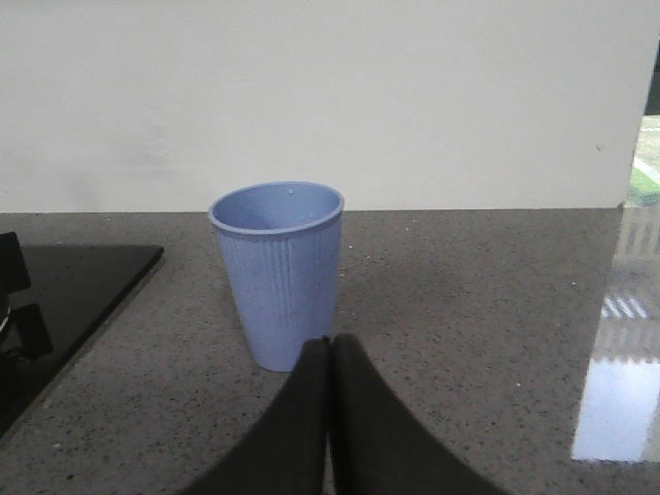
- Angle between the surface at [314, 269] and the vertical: 8°
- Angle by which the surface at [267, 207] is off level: 77°
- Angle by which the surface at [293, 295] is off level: 83°
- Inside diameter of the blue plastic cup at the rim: 0.078 meters
